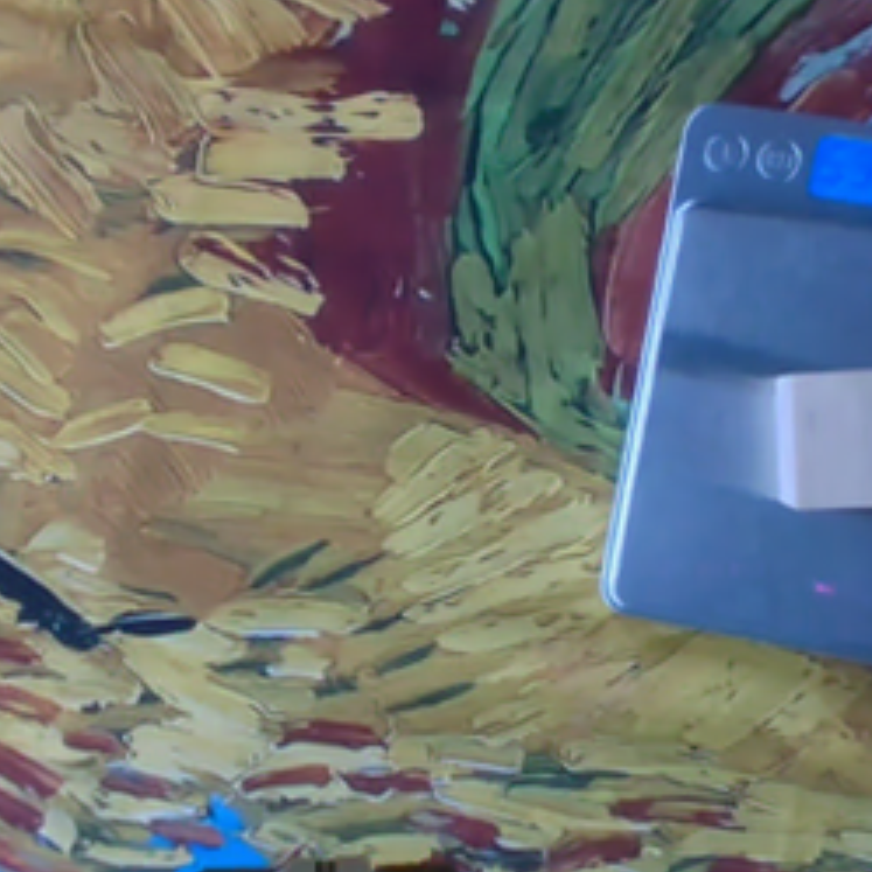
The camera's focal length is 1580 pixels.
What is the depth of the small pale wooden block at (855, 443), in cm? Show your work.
Physical size ~ 2.9 cm
Endpoints: (853, 374), (858, 507)
Apparent size = sqrt((858 - 853)**2 + (507 - 374)**2) = 133 px
Depth = focal length * physical size / apparent size = 1580 * 2.9 / 133 = 34.5 cm
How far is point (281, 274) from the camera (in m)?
0.408
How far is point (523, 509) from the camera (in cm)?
40.0
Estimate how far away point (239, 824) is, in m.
0.413
